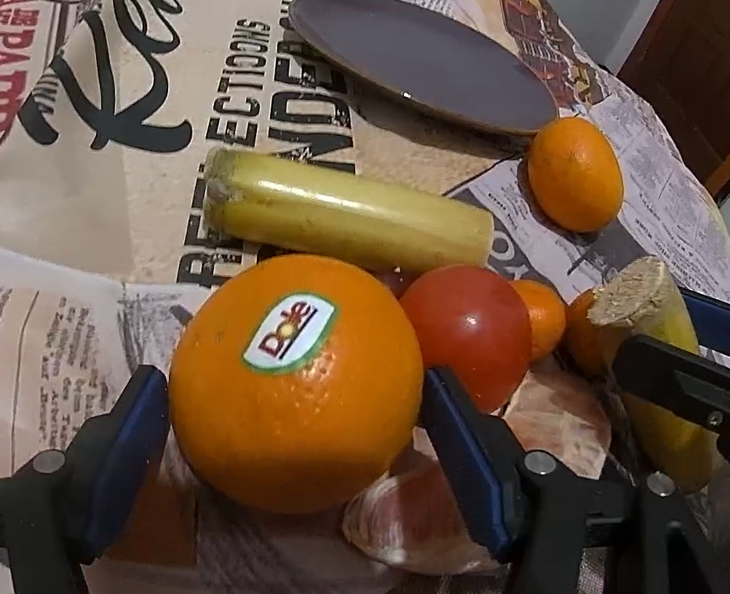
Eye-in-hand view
Operator: Identify the one closer to the camera: the stickered orange located at [296, 382] or the point at [508, 219].
Robot: the stickered orange located at [296, 382]
Operator: From the camera, how far is the point at [559, 487] in centimeters? No need to be exact.
Robot: 7 centimetres
Operator: From this vantage point, how far off is the point at [301, 96] in centimeters? No need to be exact.
Robot: 22 centimetres
Operator: Tell me how far into the scene the point at [182, 138] sits, measured from the camera. (Unit: centimeters) No need to be exact.
Robot: 18 centimetres
Operator: How far away does the point at [603, 297] sit from the point where this was shot in centimeters? No need to be exact.
Robot: 13 centimetres
Operator: camera to the point at [57, 114] distance pls
(Unit: centimeters) No need to be exact.
Robot: 15 centimetres
Operator: How far away from the viewer does the point at [372, 204] sit in centimeters? No need to be exact.
Robot: 16 centimetres
